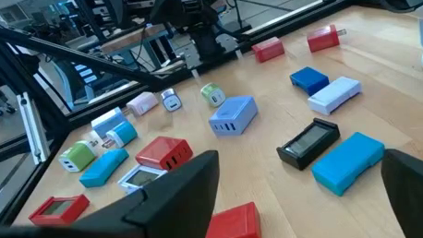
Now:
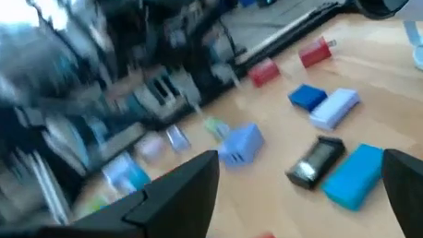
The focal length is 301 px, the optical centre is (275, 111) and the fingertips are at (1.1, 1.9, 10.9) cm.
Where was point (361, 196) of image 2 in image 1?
[349, 182]
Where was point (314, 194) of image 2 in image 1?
[302, 172]
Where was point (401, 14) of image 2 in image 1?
[421, 11]
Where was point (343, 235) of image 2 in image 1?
[324, 216]
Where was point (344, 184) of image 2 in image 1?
[334, 168]
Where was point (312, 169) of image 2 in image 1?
[303, 148]
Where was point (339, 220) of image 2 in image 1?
[323, 202]
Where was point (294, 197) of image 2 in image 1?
[281, 173]
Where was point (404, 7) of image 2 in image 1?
out of view
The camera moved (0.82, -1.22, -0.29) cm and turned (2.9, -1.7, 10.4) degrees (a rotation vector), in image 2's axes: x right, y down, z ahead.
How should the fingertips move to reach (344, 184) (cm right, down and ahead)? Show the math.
Same point in image 1: (334, 168)
Lens distortion: small, but the parallax is too slight for a reliable depth
Depth by eye ≈ 26.5 cm
Right of the camera = (x - centre x) · depth / focal length = (344 - 275) · 26.5 / 301 = 6.1 cm
Down from the camera = (y - centre y) · depth / focal length = (184 - 111) · 26.5 / 301 = 6.4 cm
From the fingertips = (right, down, depth) - fingertips = (6.1, 6.4, 26.5) - (1.1, 1.9, 10.9) = (5.0, 4.5, 15.6) cm
Would closing now pinch that exact spot? no
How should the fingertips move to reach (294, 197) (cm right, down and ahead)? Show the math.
Same point in image 1: (281, 173)
Lens distortion: small
Without the rotation = (281, 173) rotated by (-2.9, 1.7, -10.4) degrees = (303, 186)
Shift in y = 186 - 197 = -11 px
Pixels from centre = 186 - 111 = 75 px
Depth = (focal length · move down - pixels from centre · move ahead) / shift = (301 · (-1.22) - 75 · (-0.29)) / (-11) = (-367.22 - (-21.75)) / (-11) = -345.47 / (-11) = 31.4 cm
Right of the camera = (x - centre x) · depth / focal length = (294 - 275) · 31.4 / 301 = 2.0 cm
Down from the camera = (y - centre y) · depth / focal length = (197 - 111) · 31.4 / 301 = 9.0 cm
From the fingertips = (right, down, depth) - fingertips = (2.0, 9.0, 31.4) - (1.1, 1.9, 10.9) = (0.9, 7.1, 20.5) cm
Would closing now pinch that exact spot? no
